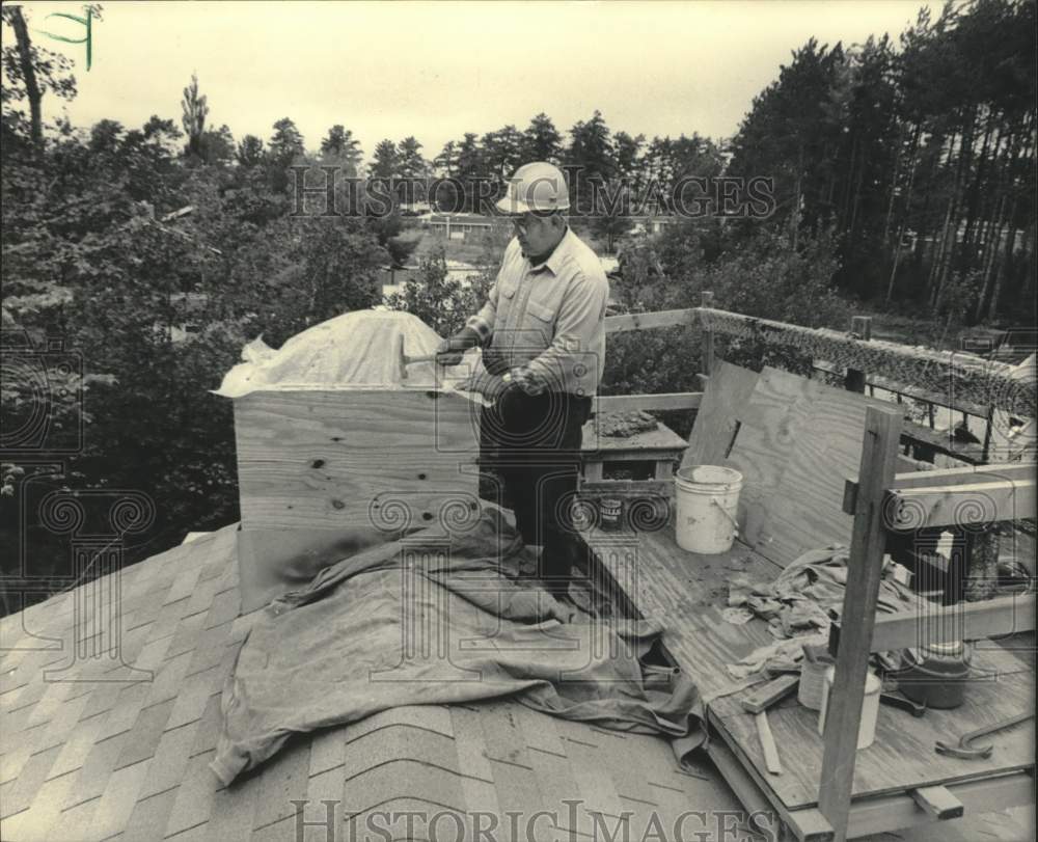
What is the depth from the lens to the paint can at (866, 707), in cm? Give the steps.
Edges: (870, 670), (859, 750)
True size across the line of sight ≈ 28.0 cm
Size in the image = √((870 − 859)² + (750 − 670)²) = 81 px
Focal length ≈ 770 px
Distance from the camera = focal length × true size ÷ size in the image = 770 × 28.0 ÷ 81 = 266.2 cm
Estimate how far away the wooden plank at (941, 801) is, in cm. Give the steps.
Edges: (914, 802), (962, 803)
True size across the line of sight ≈ 15.4 cm
Size in the image = √((962 − 914)² + (803 − 802)²) = 48 px
Distance from the camera = focal length × true size ÷ size in the image = 770 × 15.4 ÷ 48 = 247.0 cm
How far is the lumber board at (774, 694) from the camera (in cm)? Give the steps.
Edges: (744, 711), (798, 677)
True size across the line of sight ≈ 24.7 cm
Size in the image = √((798 − 744)² + (711 − 677)²) = 64 px
Distance from the camera = focal length × true size ÷ size in the image = 770 × 24.7 ÷ 64 = 297.2 cm
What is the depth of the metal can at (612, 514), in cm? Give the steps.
Edges: (611, 498), (611, 531)
True size across the line of sight ≈ 19.9 cm
Size in the image = 531 − 498 = 33 px
Distance from the camera = focal length × true size ÷ size in the image = 770 × 19.9 ÷ 33 = 464.3 cm
